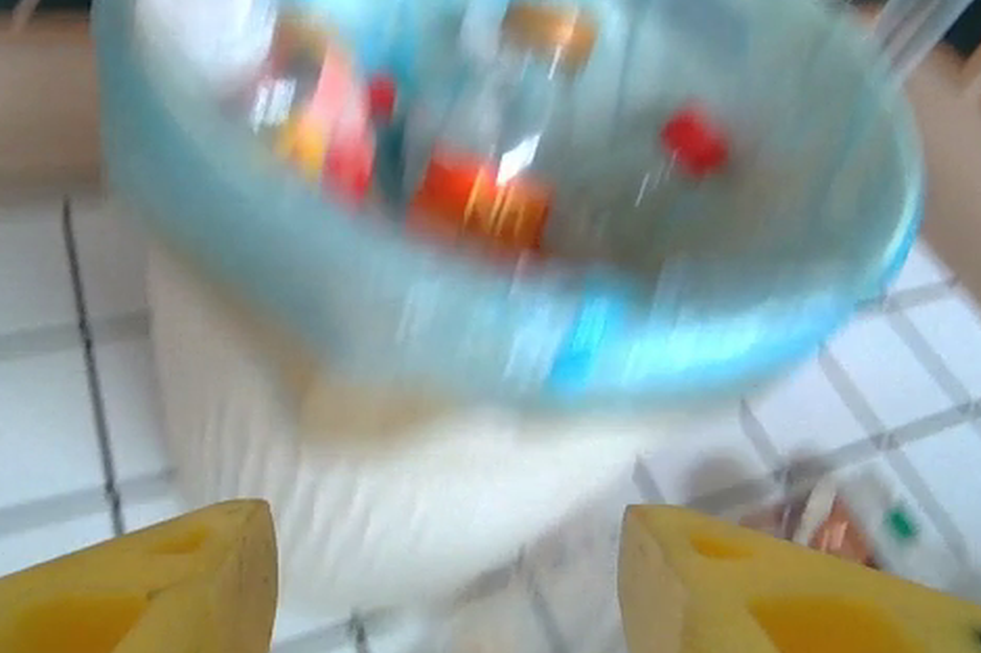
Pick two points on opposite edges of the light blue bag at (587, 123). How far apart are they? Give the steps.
Physical size ≈ 24.6 cm
Endpoints: (92, 22), (920, 192)
Size in pixels = sqrt((920 - 92)^2 + (192 - 22)^2) = 845 px
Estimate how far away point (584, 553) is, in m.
0.47
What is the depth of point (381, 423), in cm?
19.2
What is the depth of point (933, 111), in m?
0.78
